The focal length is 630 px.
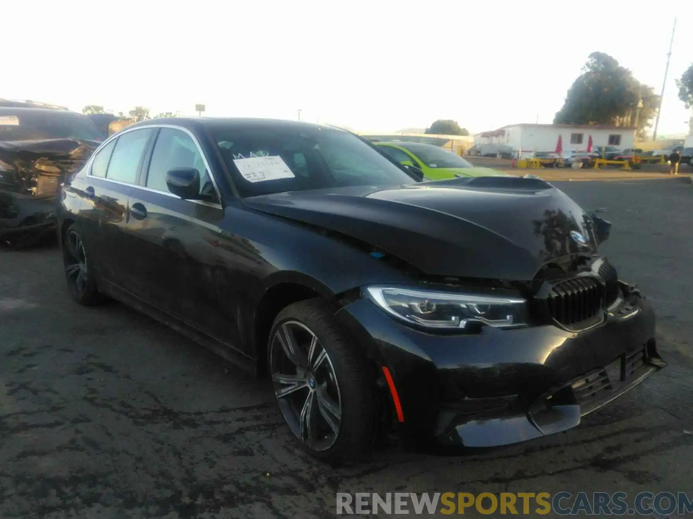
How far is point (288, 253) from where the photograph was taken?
2.89 meters

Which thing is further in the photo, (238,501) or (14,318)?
(14,318)

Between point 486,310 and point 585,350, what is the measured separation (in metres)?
0.49

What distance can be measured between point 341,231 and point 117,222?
2.22 m

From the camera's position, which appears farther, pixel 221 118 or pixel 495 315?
pixel 221 118

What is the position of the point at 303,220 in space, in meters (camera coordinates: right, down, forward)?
(-0.20, -0.19, 2.97)

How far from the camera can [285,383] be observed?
121 inches

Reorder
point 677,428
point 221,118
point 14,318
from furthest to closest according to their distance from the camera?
point 14,318 → point 221,118 → point 677,428

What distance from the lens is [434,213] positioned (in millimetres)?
2787

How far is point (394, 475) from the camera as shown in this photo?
2.80 m

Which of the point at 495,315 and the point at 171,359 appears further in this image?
the point at 171,359

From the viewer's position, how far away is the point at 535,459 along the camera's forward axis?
115 inches

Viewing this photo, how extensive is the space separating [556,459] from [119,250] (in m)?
3.12

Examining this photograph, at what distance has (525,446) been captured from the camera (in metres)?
3.04

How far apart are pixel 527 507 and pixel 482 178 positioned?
6.04 ft

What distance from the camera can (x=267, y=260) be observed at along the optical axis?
2992 mm

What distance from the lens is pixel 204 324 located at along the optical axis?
3.59 meters

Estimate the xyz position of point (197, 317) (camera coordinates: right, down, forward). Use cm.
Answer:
(-87, 33, 363)

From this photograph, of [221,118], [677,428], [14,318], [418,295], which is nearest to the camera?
[418,295]

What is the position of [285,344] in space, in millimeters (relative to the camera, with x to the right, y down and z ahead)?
(-293, 403, 2980)

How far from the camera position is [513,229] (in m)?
2.73

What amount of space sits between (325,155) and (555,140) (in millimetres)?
65112

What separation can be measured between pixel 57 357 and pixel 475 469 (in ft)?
9.40
